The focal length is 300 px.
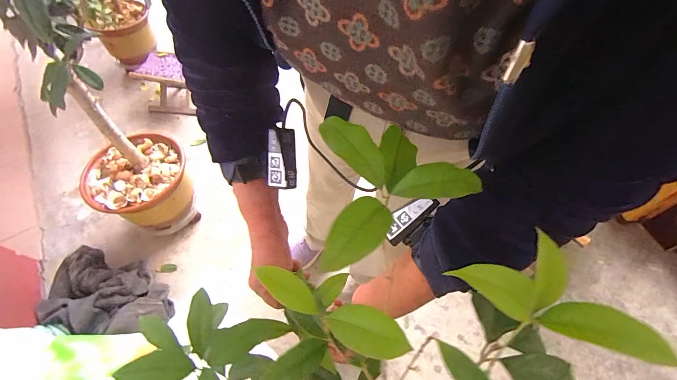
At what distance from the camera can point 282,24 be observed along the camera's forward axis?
219mm

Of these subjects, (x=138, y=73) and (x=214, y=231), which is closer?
(x=214, y=231)

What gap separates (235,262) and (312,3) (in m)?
1.175

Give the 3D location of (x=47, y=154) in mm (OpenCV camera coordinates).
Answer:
(-1285, -157, 1330)

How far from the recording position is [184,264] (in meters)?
1.090

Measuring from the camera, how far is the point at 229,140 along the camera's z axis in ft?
1.105

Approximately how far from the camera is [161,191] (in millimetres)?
923

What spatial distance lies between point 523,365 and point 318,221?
0.704 metres

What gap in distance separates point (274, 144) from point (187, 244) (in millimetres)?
956

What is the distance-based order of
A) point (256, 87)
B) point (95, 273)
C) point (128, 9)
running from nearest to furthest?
1. point (256, 87)
2. point (95, 273)
3. point (128, 9)

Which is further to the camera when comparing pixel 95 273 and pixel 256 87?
pixel 95 273

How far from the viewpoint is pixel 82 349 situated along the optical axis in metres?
0.541

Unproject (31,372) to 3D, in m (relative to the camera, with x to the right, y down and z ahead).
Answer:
(-0.810, 0.484, 0.796)

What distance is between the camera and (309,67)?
24.4cm

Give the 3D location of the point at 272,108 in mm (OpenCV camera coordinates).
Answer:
(-79, -99, 365)

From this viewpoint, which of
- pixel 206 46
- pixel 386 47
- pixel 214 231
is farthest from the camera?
pixel 214 231

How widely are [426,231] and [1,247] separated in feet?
4.601

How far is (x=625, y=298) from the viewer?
1040 millimetres

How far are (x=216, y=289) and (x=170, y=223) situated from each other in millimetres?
299

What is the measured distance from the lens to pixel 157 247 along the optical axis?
1.114 meters

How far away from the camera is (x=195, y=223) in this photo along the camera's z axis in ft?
3.768

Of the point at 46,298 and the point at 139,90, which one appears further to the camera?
the point at 139,90

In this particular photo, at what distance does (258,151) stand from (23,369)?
0.981m
